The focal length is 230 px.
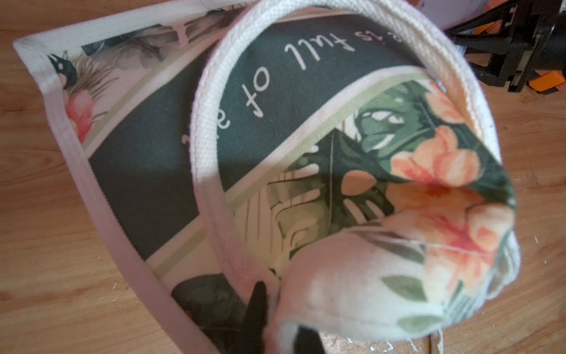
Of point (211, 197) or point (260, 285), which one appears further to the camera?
point (211, 197)

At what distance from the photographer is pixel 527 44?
0.901 ft

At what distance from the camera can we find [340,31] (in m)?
0.127

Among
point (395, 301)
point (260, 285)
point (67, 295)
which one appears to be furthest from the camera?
point (67, 295)

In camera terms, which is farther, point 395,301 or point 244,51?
point 244,51

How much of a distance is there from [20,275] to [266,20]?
0.943ft

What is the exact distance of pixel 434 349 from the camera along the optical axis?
0.301 metres

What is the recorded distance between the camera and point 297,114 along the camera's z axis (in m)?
0.121

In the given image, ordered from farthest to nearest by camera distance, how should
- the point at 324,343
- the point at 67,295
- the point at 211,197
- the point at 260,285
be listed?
the point at 324,343 > the point at 67,295 > the point at 211,197 > the point at 260,285

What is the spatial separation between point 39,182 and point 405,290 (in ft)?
1.014

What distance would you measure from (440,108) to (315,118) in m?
0.059

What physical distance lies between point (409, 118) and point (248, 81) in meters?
0.085

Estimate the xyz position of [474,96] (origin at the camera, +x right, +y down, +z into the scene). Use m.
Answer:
(0.098, -0.039, 0.118)

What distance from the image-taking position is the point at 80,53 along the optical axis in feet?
0.660

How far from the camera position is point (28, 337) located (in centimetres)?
19.1

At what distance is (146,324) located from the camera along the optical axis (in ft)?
0.714

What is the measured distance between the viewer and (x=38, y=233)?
20.4 cm

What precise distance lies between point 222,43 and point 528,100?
656 mm

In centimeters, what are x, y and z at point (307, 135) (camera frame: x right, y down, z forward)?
(1.3, -2.1, 12.0)

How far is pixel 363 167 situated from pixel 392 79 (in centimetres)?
4.4

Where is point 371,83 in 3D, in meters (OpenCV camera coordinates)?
(0.044, -0.044, 0.113)

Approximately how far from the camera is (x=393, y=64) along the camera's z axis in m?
0.117

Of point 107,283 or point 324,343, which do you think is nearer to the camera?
point 107,283
